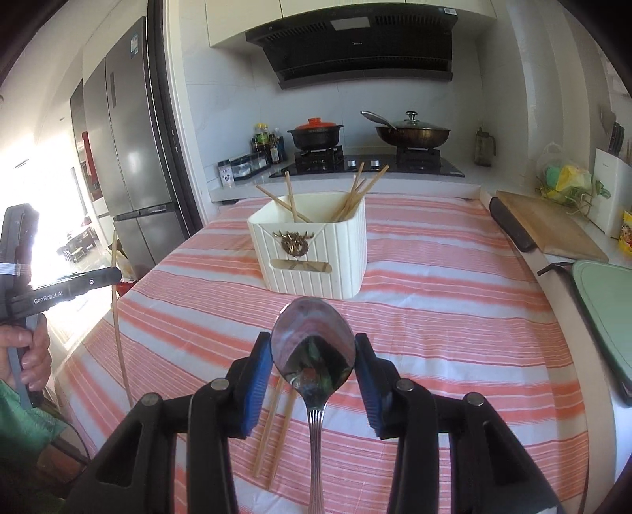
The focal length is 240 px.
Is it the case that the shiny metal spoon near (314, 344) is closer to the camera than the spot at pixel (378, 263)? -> yes
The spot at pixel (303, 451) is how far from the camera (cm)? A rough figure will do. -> 19 centimetres
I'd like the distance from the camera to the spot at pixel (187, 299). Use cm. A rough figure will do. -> 42 centimetres
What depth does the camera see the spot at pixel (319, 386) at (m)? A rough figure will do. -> 0.10 metres
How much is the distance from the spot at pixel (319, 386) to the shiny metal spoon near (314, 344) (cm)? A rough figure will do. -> 2 centimetres
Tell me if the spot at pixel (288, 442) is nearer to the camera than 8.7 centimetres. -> no
